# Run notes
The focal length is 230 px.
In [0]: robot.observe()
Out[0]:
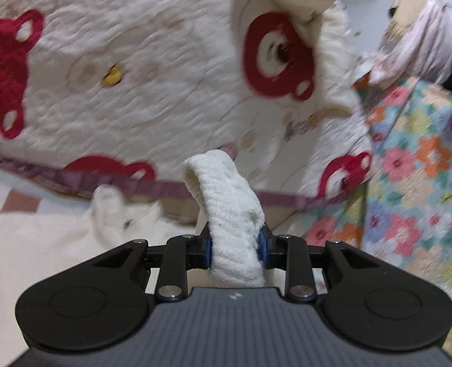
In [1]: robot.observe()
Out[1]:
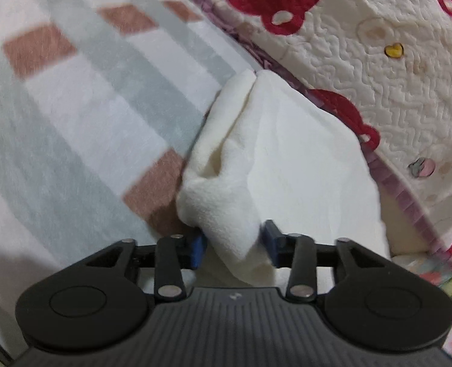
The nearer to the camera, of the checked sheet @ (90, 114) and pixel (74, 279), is pixel (74, 279).
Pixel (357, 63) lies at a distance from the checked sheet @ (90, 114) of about 42.9 centimeters.
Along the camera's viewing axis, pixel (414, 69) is 27.1 centimeters out.
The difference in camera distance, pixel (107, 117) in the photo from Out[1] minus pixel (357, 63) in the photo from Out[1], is -16.6 centimeters.
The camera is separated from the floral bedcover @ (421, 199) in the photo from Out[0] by 61.2 centimeters.
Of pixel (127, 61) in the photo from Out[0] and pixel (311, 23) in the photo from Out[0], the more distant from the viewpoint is pixel (311, 23) in the photo from Out[0].
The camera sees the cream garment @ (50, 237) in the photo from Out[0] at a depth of 26.9 centimeters.
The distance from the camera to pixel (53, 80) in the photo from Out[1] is 12.8 centimeters.
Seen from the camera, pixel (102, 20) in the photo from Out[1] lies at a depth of 17.7 centimeters.
